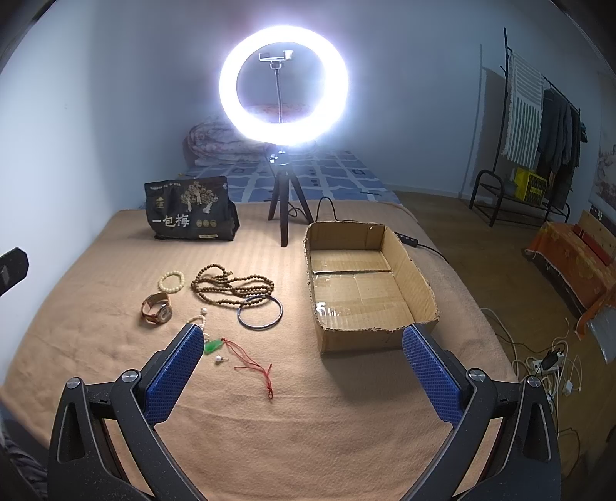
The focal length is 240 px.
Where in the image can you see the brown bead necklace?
[231, 287]

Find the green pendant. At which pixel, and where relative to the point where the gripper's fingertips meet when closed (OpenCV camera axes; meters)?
[213, 345], offset (-0.127, 0.089, 0.172)

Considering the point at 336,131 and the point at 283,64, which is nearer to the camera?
the point at 283,64

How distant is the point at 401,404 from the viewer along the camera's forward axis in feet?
0.763

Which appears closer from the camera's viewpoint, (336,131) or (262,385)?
(262,385)

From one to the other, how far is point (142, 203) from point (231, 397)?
0.886 meters

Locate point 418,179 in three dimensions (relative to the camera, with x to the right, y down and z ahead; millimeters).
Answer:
(965, -642, 1743)

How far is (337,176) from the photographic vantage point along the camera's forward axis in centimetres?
99.9

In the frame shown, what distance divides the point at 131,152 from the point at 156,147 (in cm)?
18.9

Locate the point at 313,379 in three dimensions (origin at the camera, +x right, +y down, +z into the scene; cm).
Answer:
(1.3, 15.3, 26.8)

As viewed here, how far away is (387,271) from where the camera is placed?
0.433m

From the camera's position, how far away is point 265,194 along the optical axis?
2.636ft

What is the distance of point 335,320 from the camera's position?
0.337 m

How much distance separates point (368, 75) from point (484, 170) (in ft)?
3.739

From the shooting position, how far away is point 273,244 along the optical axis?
52.2 centimetres

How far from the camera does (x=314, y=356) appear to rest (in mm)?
295

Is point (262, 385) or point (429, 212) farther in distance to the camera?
point (429, 212)

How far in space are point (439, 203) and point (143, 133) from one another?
2001 millimetres

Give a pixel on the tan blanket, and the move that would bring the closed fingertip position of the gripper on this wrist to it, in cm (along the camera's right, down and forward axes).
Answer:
[308,423], offset (0.5, 15.2, 9.1)

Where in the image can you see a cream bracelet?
[172,282]

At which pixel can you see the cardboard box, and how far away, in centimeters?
[420, 284], 33.4 centimeters

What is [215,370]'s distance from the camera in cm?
26.9

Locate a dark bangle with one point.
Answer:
(260, 312)
